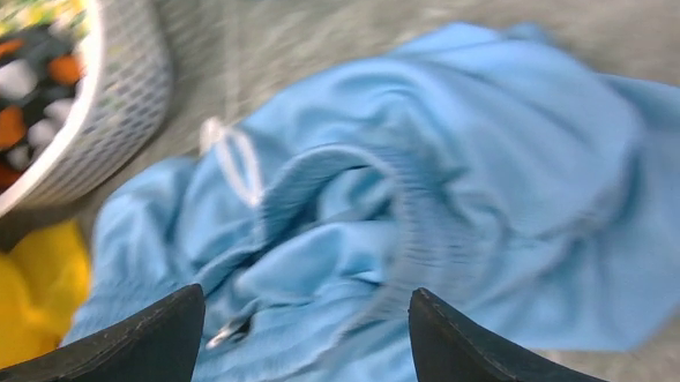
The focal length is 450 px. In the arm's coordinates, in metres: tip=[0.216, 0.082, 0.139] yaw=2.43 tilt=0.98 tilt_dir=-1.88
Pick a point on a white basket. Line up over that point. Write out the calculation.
White basket: pixel (121, 104)
Where the gripper would land: (391, 281)
Offset right in the image ≈ -0.198 m
Offset up in the image ≈ 0.113 m
Image right, in the arm's axes = (cos(yaw), sin(yaw)) = (cos(2.43), sin(2.43)) = (-0.757, 0.653)
Image up, in the arm's axes = (-sin(yaw), cos(yaw)) = (-0.653, -0.757)
Move = offset right × image right + offset up × image up = -0.198 × (-0.757, 0.653) + 0.113 × (-0.653, -0.757) = (0.076, -0.215) m
Target = tip + move = (0.216, 0.082) + (0.076, -0.215) = (0.292, -0.133) m
Length of the move = √(0.076² + (-0.215)²) = 0.228 m
Lined up before the move (within 0.02 m)? 0.228 ≥ 0.02, so no
